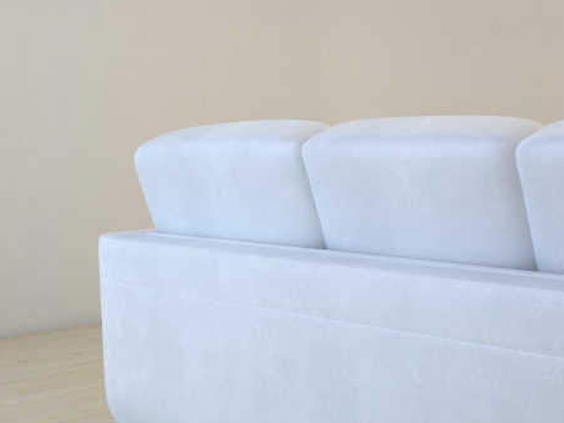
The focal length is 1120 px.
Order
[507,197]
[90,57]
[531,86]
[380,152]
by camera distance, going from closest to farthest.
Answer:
[507,197], [380,152], [90,57], [531,86]

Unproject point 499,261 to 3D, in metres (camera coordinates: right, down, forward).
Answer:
(0.41, 0.09, 2.07)

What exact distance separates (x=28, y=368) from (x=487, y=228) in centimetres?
243

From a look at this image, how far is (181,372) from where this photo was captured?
8.71 ft

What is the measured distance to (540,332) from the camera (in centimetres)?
183

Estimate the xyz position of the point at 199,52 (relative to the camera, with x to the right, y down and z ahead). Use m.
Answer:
(-0.37, -0.73, 5.26)

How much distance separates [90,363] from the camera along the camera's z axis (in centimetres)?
411

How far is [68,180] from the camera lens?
485cm

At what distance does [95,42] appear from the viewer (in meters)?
4.91

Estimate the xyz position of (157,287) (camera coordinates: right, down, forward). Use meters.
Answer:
(-0.30, 0.18, 2.71)

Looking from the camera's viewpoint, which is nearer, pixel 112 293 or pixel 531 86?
pixel 112 293

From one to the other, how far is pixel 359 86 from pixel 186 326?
3.48 meters

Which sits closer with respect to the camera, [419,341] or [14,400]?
[419,341]

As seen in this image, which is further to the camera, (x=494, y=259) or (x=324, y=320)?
(x=324, y=320)

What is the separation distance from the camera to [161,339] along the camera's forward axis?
271 centimetres

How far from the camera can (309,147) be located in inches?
93.5

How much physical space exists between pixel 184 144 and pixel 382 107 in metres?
3.43

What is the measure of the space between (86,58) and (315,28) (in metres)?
1.32

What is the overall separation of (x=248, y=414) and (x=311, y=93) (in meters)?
3.41

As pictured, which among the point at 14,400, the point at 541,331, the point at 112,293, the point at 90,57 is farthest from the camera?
the point at 90,57

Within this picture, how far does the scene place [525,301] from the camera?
6.09 feet

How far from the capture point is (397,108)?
6.11m

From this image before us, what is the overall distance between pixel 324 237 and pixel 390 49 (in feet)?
12.3
